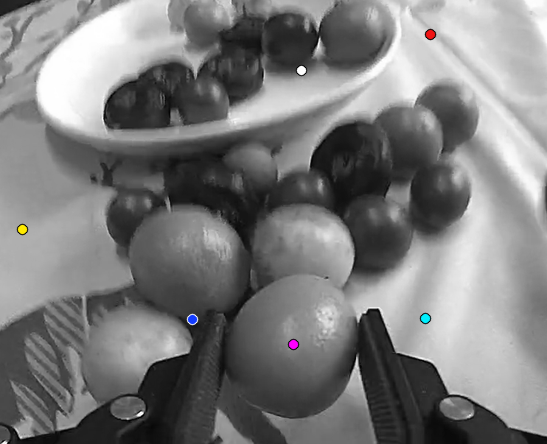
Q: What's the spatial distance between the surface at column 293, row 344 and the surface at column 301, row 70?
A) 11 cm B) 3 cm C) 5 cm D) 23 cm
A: D
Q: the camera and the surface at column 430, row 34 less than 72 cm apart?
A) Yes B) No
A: A
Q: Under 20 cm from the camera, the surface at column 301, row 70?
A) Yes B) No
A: B
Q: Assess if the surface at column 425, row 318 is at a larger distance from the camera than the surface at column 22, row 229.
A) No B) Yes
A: A
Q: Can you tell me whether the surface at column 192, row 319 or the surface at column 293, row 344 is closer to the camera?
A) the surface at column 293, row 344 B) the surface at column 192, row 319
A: A
